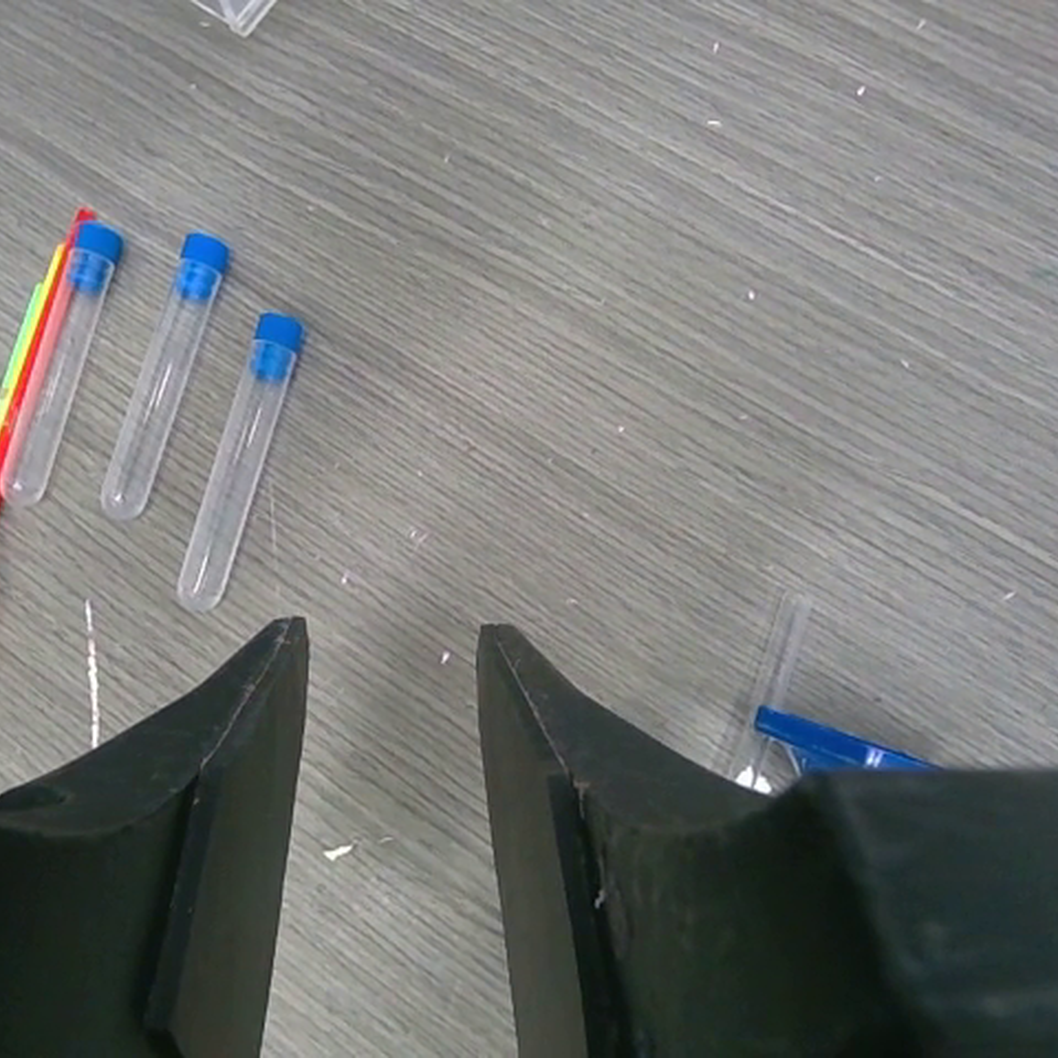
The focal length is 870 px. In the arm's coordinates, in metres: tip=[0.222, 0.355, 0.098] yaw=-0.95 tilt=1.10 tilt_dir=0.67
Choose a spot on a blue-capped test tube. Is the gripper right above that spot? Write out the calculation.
Blue-capped test tube: at (265, 384)
Spot straight below the gripper: (427, 674)
Error right in the image ~ -0.045 m
Error up in the image ~ 0.081 m
Image right, in the arm's axes = (cos(yaw), sin(yaw)) = (cos(-0.95), sin(-0.95)) = (0.582, -0.813)
Image up, in the arm's axes = (-sin(yaw), cos(yaw)) = (0.813, 0.582)
Move = error right * image right + error up * image up = -0.045 * (0.582, -0.813) + 0.081 * (0.813, 0.582) = (0.040, 0.084) m
Target = tip + move = (0.222, 0.355) + (0.040, 0.084) = (0.262, 0.439) m
Length of the move = sqrt(0.040**2 + 0.084**2) = 0.093 m
Lined up (within 0.02 m)? 0.093 >= 0.02, so no
